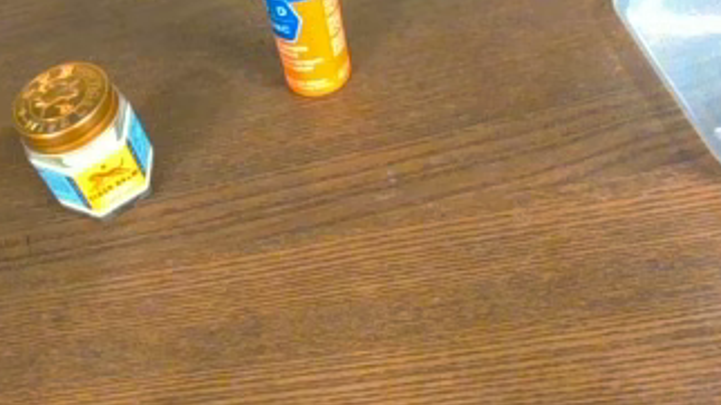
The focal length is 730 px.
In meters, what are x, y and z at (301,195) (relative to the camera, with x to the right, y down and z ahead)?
(-0.023, -0.003, 0.275)

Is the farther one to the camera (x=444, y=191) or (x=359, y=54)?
(x=359, y=54)

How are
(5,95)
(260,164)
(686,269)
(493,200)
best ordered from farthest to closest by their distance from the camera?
1. (5,95)
2. (260,164)
3. (493,200)
4. (686,269)

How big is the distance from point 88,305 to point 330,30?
5.51 inches

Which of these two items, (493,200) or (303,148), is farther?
(303,148)

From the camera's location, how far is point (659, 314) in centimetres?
22.9

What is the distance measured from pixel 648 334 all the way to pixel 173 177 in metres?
0.178

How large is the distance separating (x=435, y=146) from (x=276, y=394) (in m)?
0.112

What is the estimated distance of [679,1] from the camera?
243 mm

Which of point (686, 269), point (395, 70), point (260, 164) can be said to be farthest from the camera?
point (395, 70)

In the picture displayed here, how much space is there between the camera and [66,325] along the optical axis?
252mm

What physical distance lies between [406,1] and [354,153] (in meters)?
0.093

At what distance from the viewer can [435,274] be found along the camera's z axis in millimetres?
247

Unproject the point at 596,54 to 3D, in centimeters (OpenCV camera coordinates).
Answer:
(9.0, -5.7, 30.0)

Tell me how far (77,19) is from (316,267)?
0.711 ft

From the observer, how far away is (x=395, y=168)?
0.277 metres

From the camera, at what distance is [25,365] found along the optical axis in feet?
0.798

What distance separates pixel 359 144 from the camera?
0.287 m

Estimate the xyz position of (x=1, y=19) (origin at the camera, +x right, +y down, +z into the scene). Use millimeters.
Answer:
(-203, -104, 385)

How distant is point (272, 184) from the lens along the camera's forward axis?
0.920 ft

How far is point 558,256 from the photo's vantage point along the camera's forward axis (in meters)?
0.246

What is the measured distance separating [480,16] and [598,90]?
64 mm

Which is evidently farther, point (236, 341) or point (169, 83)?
point (169, 83)
